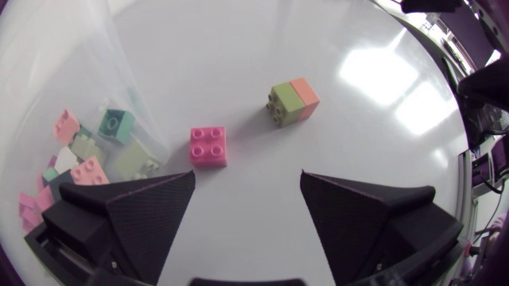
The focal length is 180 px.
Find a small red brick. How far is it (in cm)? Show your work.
Location: (208, 146)
Endpoints: (189, 147), (226, 147)
Size in pixels = 226 - 189 = 37 px
True size ≈ 3.1 cm
Distance from the camera = focal length × true size / size in pixels = 180 × 3.1 / 37 = 15.1 cm
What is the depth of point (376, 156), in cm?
17.2
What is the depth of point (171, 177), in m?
0.080
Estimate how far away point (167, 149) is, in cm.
16.6
